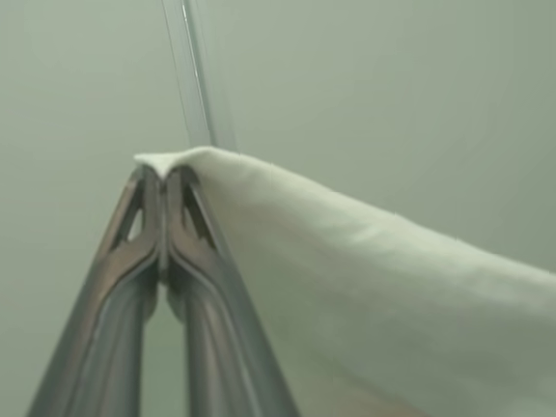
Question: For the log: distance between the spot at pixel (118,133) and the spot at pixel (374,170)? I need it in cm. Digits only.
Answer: 40.9

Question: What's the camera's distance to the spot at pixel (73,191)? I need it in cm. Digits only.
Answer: 60.1

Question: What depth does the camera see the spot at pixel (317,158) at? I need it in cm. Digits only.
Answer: 77.3

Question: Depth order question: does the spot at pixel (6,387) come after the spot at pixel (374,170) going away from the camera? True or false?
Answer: false

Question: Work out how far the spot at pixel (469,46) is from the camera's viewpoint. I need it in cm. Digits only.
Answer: 92.5

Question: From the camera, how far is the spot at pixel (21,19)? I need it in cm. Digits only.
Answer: 59.0

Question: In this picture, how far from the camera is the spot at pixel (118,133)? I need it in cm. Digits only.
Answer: 63.5

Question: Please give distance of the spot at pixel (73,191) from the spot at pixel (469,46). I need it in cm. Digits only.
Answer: 74.2

